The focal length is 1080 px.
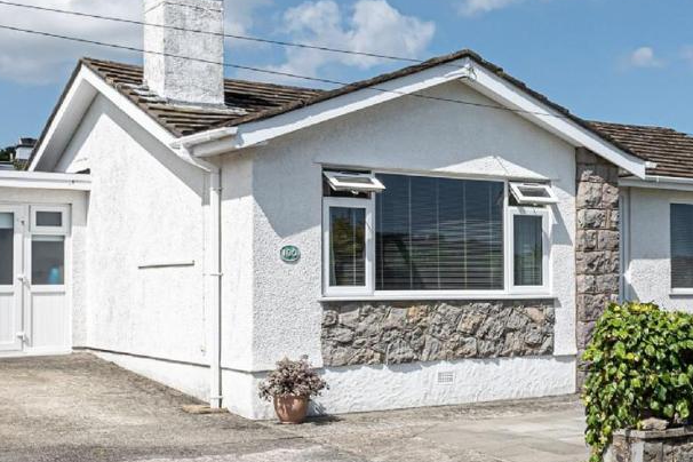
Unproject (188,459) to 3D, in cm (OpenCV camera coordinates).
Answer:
(-137, 196, 943)

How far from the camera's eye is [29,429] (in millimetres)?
10381

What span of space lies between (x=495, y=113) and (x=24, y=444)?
22.4ft

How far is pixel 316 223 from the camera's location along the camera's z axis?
11.9 meters

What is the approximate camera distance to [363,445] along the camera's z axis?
403 inches

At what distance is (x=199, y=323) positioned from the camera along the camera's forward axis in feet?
40.4

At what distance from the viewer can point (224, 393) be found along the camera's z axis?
11.9m

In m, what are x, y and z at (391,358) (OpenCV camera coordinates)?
(0.51, 1.43, 12.26)

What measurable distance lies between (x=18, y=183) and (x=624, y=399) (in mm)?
9036

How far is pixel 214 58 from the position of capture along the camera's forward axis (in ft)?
46.6

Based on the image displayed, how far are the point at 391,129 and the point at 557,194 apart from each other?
2619mm

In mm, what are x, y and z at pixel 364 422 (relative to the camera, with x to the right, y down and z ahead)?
(188, 2019, 11524)

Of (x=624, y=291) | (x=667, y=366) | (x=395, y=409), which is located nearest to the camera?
(x=667, y=366)

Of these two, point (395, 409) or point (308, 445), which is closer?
point (308, 445)

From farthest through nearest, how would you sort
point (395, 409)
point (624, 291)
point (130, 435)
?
point (624, 291), point (395, 409), point (130, 435)

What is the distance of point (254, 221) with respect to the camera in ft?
37.4

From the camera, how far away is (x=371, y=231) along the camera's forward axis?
484 inches

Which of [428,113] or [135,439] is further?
[428,113]

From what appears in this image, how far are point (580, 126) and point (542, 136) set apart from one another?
485 millimetres

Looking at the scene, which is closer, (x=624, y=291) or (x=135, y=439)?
(x=135, y=439)

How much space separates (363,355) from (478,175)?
2.72m

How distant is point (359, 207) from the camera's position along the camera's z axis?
12248mm

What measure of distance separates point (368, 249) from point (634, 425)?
4.32m
